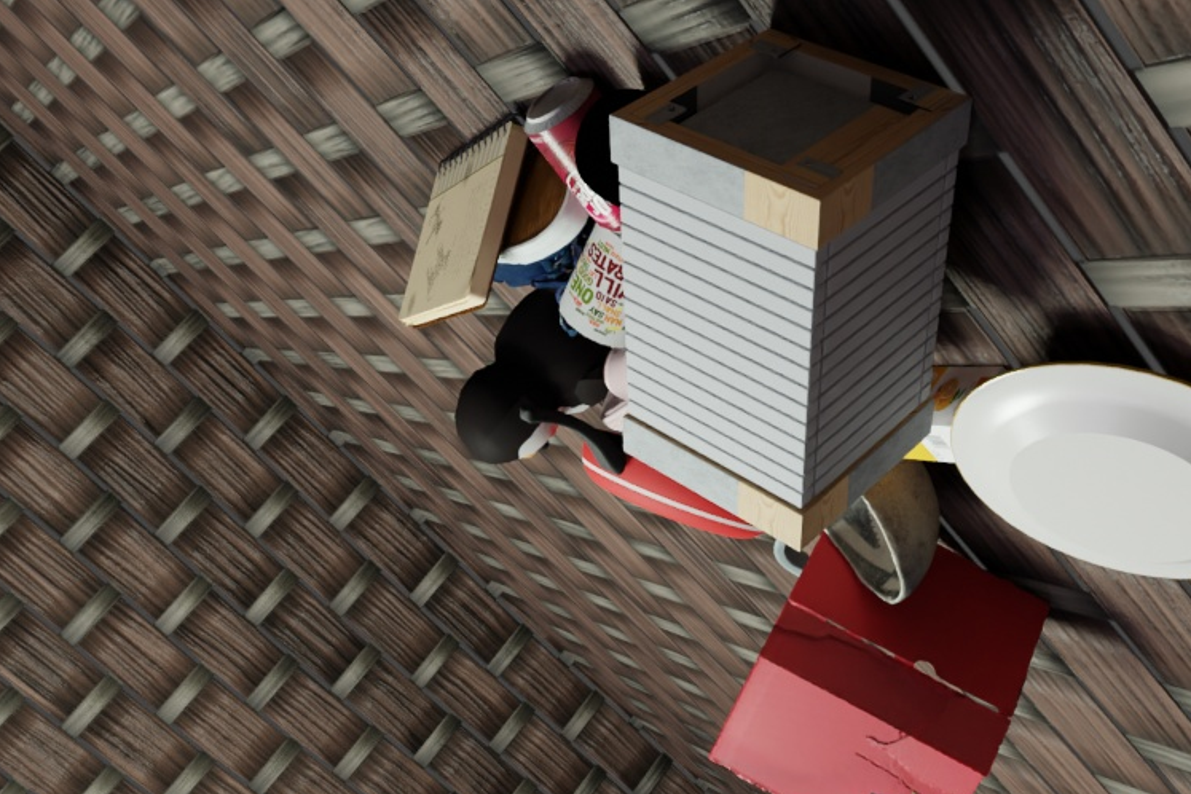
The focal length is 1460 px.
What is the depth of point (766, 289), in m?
0.809
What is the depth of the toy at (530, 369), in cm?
145.7
